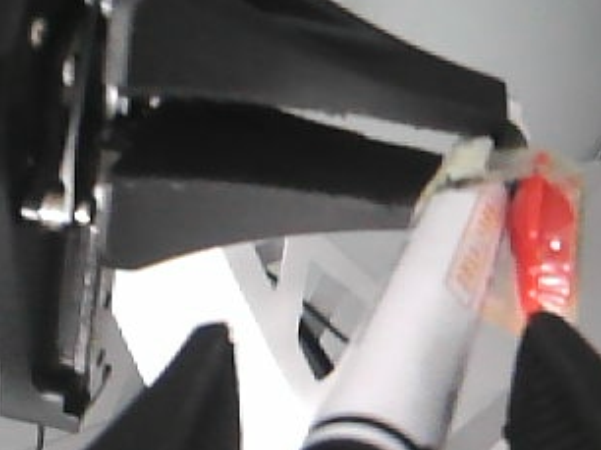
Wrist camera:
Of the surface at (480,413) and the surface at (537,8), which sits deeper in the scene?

surface at (537,8)

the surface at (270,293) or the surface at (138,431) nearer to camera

surface at (138,431)

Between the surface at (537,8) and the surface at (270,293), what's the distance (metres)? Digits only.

0.758

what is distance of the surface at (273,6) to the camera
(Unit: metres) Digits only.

0.192

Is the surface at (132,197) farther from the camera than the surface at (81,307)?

No.

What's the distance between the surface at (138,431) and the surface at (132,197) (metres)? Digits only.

0.091

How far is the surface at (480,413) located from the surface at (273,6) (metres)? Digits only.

0.419

